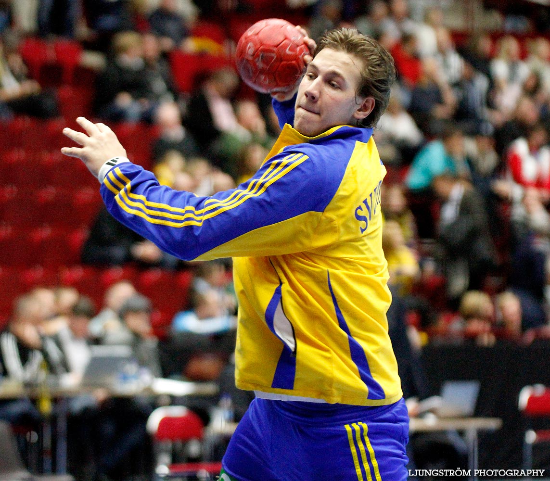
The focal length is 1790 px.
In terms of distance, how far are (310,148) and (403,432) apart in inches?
39.4

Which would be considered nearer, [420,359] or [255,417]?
[255,417]

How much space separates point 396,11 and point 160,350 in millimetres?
12097

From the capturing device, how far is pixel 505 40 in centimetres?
2900

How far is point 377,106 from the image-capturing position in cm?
614

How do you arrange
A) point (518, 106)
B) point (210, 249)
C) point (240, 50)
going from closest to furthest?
point (210, 249) → point (240, 50) → point (518, 106)

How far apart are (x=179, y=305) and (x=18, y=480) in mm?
6484

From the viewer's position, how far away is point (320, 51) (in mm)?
6078

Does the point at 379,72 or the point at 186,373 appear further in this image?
the point at 186,373

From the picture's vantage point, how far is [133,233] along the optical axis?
18.5 m

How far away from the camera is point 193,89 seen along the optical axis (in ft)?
75.6

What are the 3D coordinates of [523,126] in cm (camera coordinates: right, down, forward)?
(337, -155, 2431)

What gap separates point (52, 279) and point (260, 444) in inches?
473

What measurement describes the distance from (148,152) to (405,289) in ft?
13.4

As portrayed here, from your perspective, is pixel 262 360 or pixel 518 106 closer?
pixel 262 360

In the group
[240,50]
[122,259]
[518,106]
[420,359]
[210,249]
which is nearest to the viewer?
[210,249]

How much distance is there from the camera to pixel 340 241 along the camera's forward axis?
18.9ft

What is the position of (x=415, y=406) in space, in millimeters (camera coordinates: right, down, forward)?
(1024, 1211, 13039)

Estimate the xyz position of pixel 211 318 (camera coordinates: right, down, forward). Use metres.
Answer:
(-0.60, 0.74, 16.95)

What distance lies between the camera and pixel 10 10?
875 inches

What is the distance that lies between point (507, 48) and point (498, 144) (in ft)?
14.2

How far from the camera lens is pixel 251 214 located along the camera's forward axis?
5.47 meters

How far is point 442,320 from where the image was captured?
18.7m
